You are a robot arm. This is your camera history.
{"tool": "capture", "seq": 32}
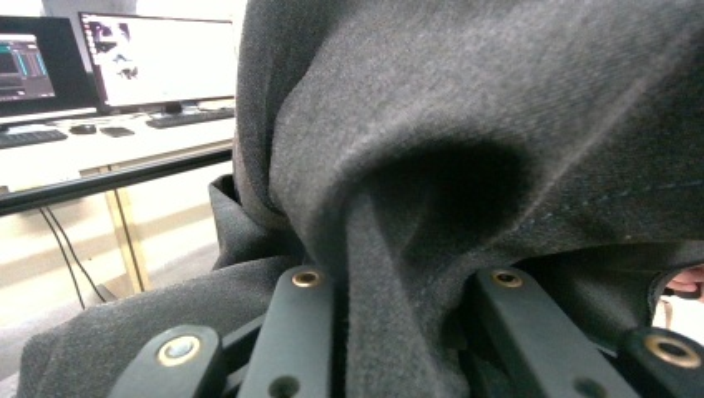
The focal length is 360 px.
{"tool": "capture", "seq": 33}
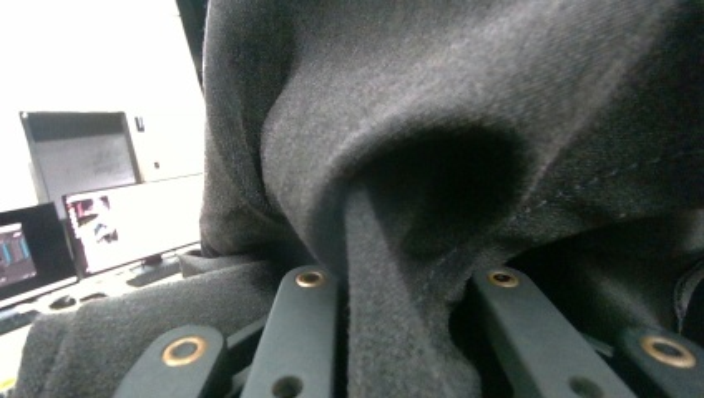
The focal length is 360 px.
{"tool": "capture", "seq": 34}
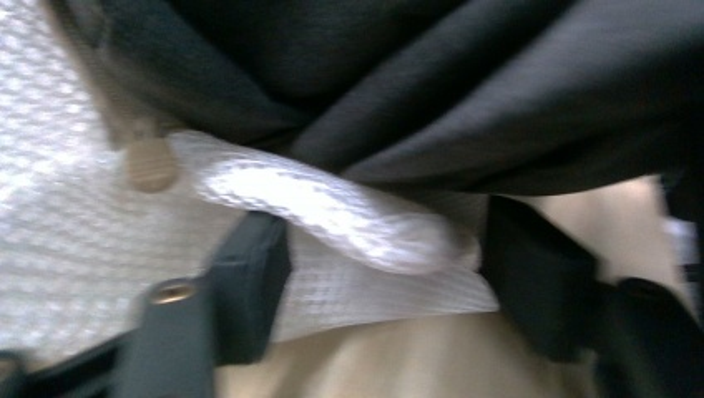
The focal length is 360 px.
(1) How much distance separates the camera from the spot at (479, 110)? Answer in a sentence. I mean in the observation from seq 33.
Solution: Along the camera's viewing axis, the spot at (479, 110) is 0.06 m out.
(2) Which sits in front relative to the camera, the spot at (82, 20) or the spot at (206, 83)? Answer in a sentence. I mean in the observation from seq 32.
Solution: Weighing the spot at (82, 20) against the spot at (206, 83) for camera distance, the nearer is the spot at (82, 20).
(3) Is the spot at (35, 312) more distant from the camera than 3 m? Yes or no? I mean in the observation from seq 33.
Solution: no
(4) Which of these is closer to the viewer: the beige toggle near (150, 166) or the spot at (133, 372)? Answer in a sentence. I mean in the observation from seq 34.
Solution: When the beige toggle near (150, 166) and the spot at (133, 372) are compared by distance to the camera, the closer is the spot at (133, 372).
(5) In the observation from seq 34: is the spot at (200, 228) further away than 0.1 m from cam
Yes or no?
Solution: yes
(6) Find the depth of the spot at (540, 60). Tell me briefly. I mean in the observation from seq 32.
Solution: The depth of the spot at (540, 60) is 0.06 m.
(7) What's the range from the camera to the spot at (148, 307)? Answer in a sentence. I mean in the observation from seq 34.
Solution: The spot at (148, 307) appears at a camera distance of 0.07 m.
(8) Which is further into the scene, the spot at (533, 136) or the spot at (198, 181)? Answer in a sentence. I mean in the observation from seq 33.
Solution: Of the spot at (533, 136) and the spot at (198, 181), the one with the larger depth is the spot at (198, 181).
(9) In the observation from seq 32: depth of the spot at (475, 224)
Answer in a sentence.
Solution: The camera sees the spot at (475, 224) at a depth of 0.08 m.
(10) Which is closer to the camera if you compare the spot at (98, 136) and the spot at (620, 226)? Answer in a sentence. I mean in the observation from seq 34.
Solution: Of the spot at (98, 136) and the spot at (620, 226), the one in front from the camera's view is the spot at (98, 136).
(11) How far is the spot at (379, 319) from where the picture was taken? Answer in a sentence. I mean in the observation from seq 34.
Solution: The distance between the lens and the spot at (379, 319) is 0.14 m.
